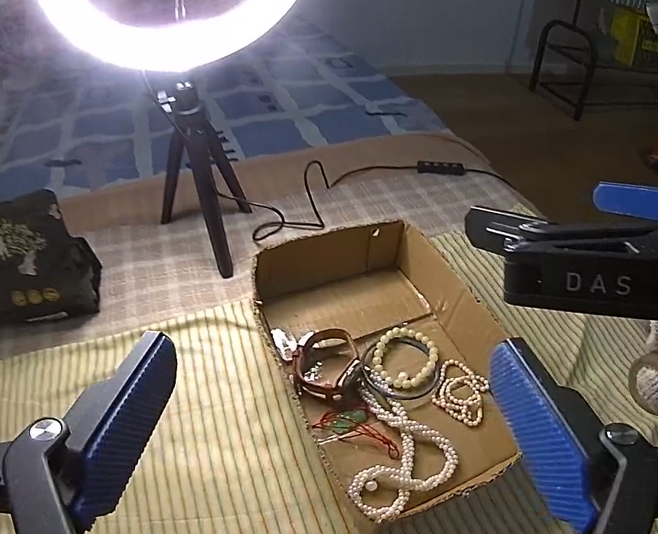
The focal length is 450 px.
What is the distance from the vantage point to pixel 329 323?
0.424 m

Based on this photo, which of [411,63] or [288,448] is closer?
[288,448]

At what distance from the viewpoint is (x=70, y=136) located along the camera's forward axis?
71.4 cm

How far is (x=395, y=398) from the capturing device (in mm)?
360

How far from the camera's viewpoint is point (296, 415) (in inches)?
14.18

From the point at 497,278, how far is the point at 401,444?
23.5 centimetres

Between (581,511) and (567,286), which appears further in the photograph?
(567,286)

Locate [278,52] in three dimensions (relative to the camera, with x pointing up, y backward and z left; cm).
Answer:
(56.7, -109.0, 13.5)

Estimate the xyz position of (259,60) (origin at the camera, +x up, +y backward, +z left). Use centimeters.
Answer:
(51.9, -103.8, 17.7)

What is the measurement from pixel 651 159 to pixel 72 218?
1.889 metres

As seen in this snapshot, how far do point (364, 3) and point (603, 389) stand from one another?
173.1 centimetres

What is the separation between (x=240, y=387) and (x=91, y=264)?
211 mm

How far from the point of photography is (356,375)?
0.366m

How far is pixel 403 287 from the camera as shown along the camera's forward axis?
0.464 meters

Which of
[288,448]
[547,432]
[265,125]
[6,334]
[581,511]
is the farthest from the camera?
[265,125]

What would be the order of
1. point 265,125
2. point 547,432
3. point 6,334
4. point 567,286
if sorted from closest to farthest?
point 547,432, point 567,286, point 6,334, point 265,125

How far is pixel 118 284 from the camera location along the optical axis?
454 millimetres

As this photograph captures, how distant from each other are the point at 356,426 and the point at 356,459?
3.0 cm

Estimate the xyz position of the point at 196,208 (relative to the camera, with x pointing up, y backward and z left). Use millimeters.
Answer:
(74, -558, 171)

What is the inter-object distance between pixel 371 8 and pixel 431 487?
1820 mm

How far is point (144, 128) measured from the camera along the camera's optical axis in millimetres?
743

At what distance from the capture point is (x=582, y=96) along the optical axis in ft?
5.229

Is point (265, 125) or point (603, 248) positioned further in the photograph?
point (265, 125)
